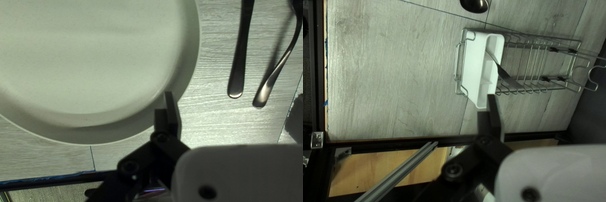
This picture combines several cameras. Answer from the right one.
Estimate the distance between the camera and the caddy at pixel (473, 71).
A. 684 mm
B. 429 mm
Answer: B.
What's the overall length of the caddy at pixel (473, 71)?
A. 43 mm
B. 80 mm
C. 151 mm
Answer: C.
